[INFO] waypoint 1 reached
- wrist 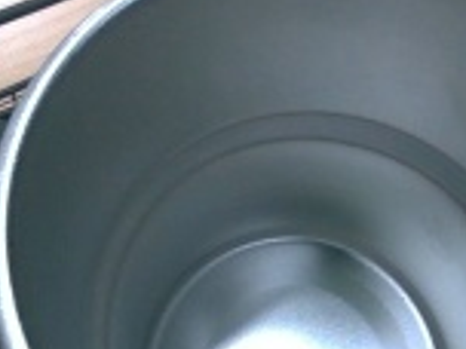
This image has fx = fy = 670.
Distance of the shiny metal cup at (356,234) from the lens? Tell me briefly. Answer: I'd estimate 11.4 cm.
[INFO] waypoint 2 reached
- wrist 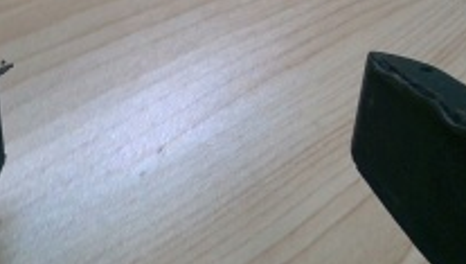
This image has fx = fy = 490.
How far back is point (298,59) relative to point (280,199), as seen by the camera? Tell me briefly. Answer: 3.1 cm farther.
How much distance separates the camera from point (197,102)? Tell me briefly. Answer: The depth is 15.7 cm.
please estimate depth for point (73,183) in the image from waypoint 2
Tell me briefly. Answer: I'd estimate 12.9 cm.
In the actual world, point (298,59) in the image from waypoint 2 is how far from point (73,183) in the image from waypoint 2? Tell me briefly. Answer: roughly 9.4 cm
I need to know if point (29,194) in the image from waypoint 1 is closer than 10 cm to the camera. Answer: Yes.
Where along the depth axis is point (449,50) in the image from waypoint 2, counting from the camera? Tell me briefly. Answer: It's roughly 21.8 cm from the lens.
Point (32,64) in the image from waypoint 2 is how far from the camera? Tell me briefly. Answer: It's 14.1 cm away.
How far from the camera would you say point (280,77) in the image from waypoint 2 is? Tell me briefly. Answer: About 17.5 cm from the camera.
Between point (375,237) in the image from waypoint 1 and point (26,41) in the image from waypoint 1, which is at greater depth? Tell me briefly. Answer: Point (26,41) in the image from waypoint 1, by depth.
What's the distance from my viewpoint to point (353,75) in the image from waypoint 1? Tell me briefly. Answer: Approximately 9.8 cm.
